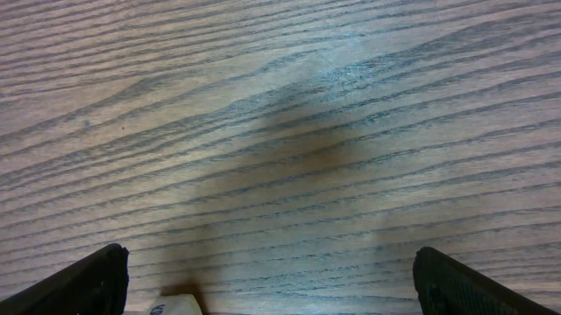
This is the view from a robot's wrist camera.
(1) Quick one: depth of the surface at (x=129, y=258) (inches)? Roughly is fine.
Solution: About 6 in.
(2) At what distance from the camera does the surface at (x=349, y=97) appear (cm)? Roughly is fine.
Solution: Estimated at 13 cm.
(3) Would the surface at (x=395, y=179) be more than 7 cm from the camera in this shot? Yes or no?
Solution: Yes
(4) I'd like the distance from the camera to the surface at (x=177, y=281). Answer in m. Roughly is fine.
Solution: Roughly 0.15 m from the viewpoint.
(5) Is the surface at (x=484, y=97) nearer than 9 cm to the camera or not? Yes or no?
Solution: No
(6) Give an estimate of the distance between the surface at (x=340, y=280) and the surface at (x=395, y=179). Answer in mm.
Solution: About 57 mm.
